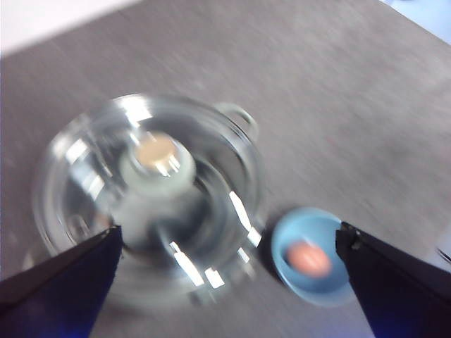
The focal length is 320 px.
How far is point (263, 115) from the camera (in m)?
0.583
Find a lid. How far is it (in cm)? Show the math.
Position in the image: (163, 168)
Edges: (33, 199), (259, 199)
Span in pixels = 259 - 33 = 226 px
Actual span ≈ 23.5 cm
Distance from the camera = focal length · actual span / span in pixels = 320 · 23.5 / 226 = 33.3 cm
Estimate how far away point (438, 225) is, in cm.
51.5
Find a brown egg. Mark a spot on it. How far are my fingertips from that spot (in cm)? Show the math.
Where the fingertips would meet: at (230, 234), depth ≈ 13.3 cm
Brown egg: at (307, 258), depth ≈ 41.6 cm
Ahead = object depth - fingertip depth = 41.6 - 13.3 = 28.3 cm
Right of the fingertips ≈ 10.0 cm
Down from the fingertips ≈ 8.9 cm
Straight-line distance = √(ahead² + right² + down²) = √(28.3² + 10.0² + 8.9²) = 31.3 cm
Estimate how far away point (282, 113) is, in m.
0.591
